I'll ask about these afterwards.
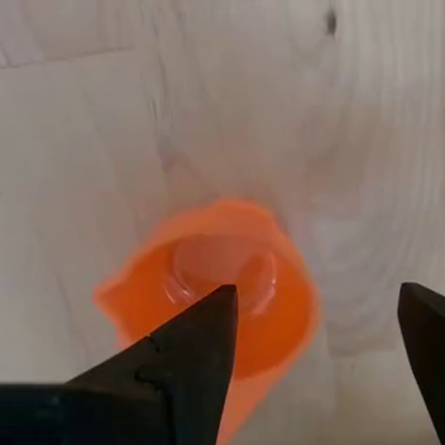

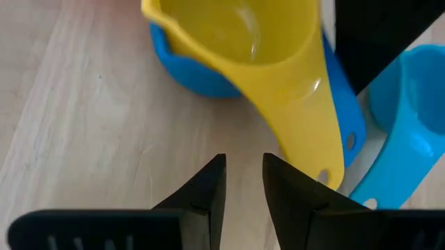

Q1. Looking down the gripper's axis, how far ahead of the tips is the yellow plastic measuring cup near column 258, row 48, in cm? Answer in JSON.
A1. {"value_cm": 3.0}

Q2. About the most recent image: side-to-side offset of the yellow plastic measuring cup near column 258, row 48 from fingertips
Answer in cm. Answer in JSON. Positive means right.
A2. {"right_cm": 0.8}

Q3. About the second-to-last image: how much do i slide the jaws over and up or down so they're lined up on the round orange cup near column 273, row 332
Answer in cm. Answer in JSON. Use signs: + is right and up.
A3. {"right_cm": -1.3, "up_cm": -2.5}

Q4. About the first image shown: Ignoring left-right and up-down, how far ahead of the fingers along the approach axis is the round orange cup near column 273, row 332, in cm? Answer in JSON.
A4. {"value_cm": 2.0}

